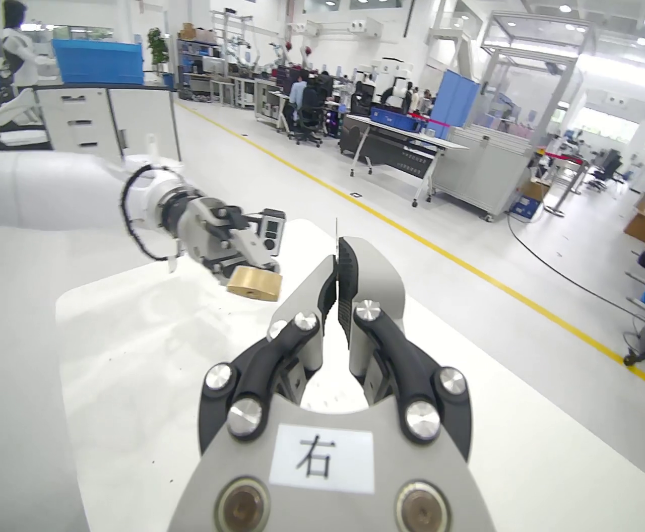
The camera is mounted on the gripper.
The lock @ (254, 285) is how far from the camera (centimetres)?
20.6 cm
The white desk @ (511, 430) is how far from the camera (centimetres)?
33.9 cm
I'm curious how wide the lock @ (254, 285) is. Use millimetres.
27 mm
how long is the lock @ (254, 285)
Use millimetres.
45 mm
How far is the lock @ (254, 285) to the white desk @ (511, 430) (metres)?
0.440 m
